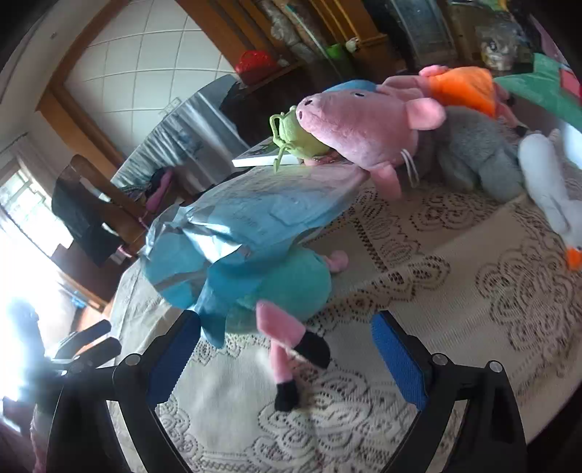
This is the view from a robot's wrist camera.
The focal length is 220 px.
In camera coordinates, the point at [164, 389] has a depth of 6.5 cm.
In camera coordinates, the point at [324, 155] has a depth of 22.3 cm.
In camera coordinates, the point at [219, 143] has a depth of 111.7 cm.
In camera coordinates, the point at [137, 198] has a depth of 96.7 cm.
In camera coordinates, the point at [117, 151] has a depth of 175.7 cm.
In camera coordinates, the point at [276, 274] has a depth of 15.1 cm.
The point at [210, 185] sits 134.2 cm from the camera.
